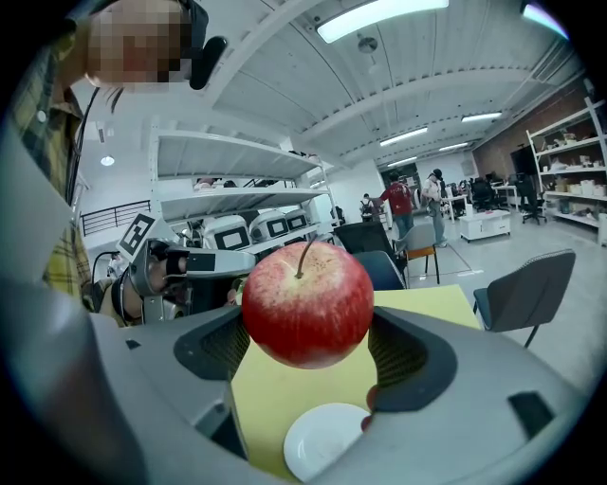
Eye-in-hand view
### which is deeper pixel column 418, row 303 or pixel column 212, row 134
pixel column 212, row 134

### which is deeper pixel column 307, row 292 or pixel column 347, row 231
pixel column 347, row 231

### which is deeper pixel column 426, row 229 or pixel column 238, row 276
pixel column 426, row 229

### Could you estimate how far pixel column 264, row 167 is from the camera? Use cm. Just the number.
158.7

